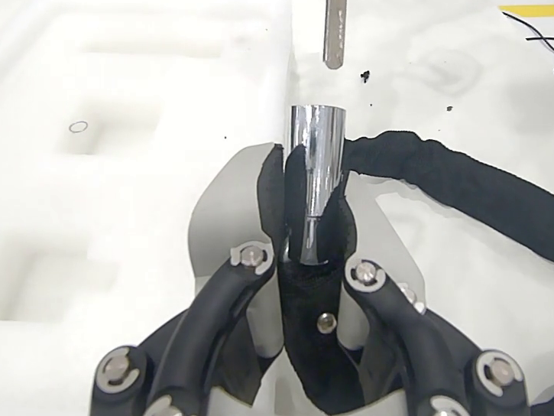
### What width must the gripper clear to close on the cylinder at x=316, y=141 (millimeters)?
17

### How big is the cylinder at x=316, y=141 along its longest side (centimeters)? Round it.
5

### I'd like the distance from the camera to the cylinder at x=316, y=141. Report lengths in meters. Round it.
0.12

